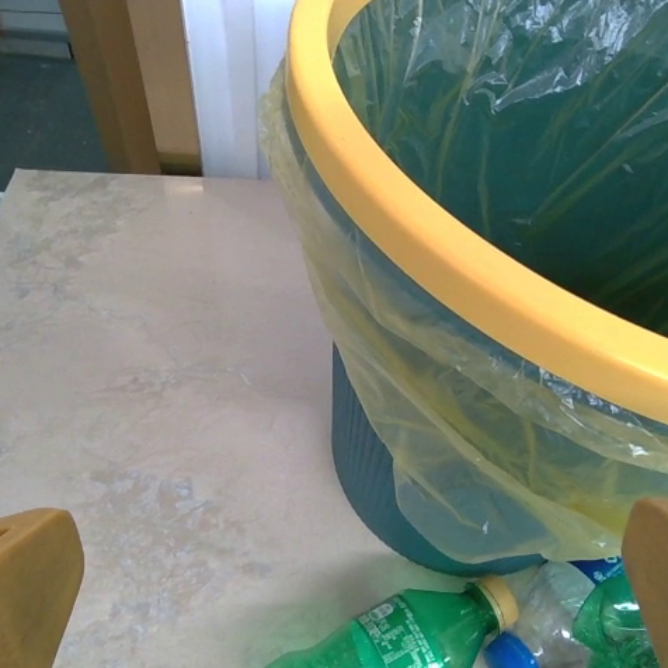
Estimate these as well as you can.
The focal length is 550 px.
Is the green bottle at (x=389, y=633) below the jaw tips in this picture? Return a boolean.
true
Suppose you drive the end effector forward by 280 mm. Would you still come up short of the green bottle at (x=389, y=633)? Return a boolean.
false
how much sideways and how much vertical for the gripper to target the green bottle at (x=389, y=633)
right 24 mm, down 208 mm
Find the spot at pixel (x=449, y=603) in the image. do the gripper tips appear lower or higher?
higher
